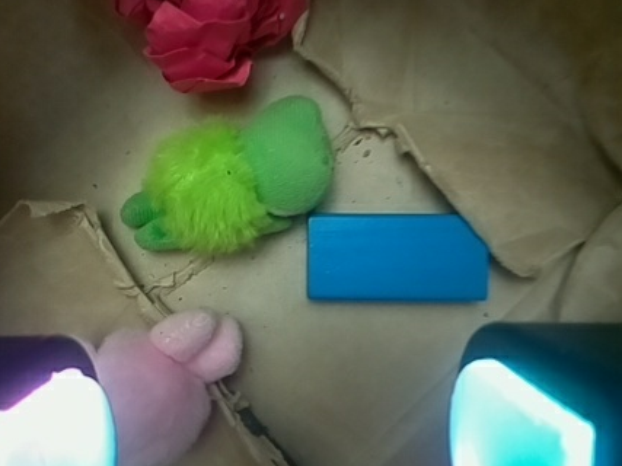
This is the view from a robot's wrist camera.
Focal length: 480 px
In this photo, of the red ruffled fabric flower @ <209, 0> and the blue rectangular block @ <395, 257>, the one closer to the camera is the red ruffled fabric flower.
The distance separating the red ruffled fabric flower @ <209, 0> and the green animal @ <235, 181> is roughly 50 mm.
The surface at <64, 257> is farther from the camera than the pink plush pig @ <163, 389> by 27 mm.
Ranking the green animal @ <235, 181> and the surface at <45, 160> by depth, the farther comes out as the surface at <45, 160>.
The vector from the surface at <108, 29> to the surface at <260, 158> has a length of 72 mm.
